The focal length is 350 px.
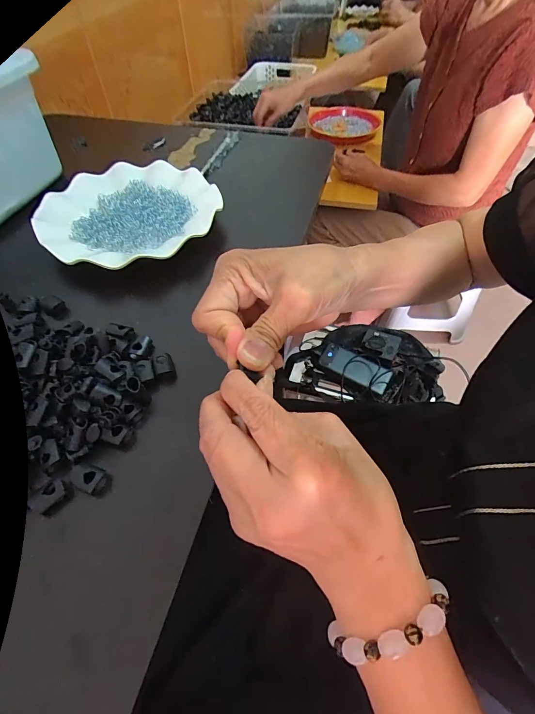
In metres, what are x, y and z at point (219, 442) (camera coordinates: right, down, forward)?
(-0.022, 0.038, 0.157)

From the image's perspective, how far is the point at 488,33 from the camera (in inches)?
24.03

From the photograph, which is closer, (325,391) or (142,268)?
(142,268)

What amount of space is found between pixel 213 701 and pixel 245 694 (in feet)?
0.104

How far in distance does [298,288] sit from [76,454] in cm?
17.7

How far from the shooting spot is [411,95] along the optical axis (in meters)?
1.248

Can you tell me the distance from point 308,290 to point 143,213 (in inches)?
10.34

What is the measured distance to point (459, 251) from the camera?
0.325 m

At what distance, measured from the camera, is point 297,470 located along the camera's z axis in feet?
0.444

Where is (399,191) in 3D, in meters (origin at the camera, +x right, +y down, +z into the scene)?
(0.312, -0.391, 0.830)

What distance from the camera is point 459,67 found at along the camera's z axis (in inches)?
26.35

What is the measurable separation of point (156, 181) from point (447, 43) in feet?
2.377

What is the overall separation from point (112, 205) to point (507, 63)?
0.670 m

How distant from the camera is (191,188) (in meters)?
0.392

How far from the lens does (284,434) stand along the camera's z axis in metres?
0.150

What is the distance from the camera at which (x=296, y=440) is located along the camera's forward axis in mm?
147

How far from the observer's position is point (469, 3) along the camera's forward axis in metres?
0.668

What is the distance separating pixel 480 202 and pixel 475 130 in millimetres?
176

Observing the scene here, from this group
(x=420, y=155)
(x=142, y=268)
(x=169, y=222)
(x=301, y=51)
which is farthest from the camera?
(x=301, y=51)

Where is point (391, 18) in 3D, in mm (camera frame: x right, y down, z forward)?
(602, -1640, 1697)

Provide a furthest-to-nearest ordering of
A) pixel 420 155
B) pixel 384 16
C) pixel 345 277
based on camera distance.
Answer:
1. pixel 384 16
2. pixel 420 155
3. pixel 345 277

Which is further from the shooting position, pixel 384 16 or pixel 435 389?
pixel 384 16

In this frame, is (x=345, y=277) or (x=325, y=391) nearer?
(x=345, y=277)
